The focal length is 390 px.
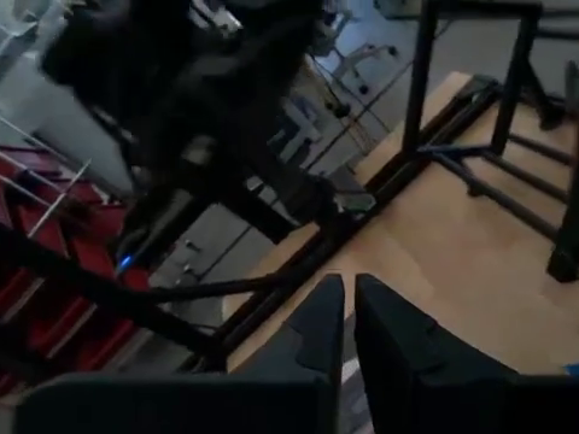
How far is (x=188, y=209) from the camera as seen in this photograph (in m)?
1.014

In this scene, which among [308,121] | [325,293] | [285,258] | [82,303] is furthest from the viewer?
[82,303]

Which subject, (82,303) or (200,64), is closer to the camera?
(200,64)

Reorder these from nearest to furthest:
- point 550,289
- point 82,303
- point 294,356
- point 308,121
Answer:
point 294,356 < point 550,289 < point 308,121 < point 82,303

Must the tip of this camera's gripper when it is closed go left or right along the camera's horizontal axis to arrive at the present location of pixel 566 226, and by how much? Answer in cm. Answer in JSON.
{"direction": "right", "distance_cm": 18.9}

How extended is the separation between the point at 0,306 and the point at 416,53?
8.129 feet

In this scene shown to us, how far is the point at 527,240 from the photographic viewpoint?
47.3cm

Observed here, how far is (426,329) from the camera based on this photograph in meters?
0.069

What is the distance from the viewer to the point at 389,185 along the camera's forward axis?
0.716 meters

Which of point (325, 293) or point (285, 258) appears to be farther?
point (285, 258)

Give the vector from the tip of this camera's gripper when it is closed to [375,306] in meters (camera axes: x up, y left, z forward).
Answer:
(0.001, -0.002, -0.031)

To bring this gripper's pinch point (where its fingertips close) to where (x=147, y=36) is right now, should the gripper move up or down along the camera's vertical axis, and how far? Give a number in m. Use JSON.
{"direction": "up", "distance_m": 0.142}

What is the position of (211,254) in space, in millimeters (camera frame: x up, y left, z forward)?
(-280, 567, 2895)

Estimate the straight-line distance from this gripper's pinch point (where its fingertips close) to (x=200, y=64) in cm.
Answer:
21.8

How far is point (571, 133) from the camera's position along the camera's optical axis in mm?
511

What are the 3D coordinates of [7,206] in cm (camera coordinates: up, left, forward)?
(5.6, 154.8, 220.3)

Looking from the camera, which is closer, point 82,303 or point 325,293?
point 325,293

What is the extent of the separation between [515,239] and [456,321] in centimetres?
13.0

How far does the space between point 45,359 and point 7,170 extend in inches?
43.58

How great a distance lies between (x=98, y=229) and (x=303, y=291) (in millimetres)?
2148

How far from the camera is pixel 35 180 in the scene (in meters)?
2.362

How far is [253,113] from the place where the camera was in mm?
264

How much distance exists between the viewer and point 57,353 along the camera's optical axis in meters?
2.271

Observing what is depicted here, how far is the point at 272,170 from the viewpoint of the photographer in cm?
67.0

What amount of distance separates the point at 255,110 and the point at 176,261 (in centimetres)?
297.1

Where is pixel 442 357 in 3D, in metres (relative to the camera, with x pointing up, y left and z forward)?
(-0.022, -0.024, 0.059)

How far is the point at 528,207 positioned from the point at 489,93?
0.862 ft
